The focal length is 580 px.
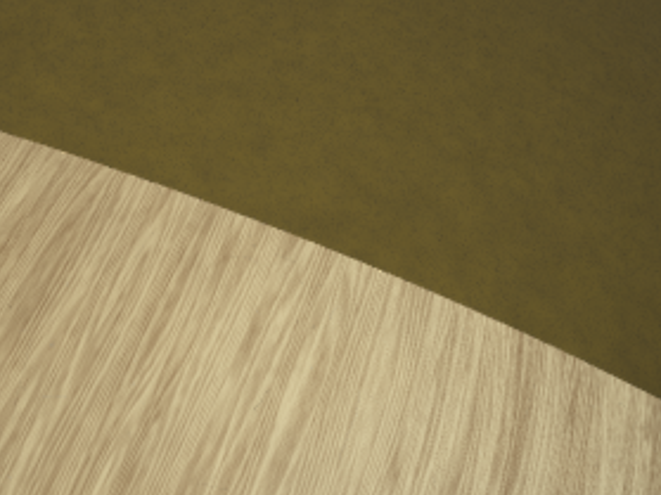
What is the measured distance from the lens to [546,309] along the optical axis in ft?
4.063

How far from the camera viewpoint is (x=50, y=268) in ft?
1.114

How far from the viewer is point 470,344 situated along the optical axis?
397 millimetres

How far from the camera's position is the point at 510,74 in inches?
66.31

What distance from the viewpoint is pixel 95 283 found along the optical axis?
343 millimetres

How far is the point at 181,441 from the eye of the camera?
12.09 inches

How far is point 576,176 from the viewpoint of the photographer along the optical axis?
1.517 meters

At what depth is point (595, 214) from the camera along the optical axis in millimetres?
1460

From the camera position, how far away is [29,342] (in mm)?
310
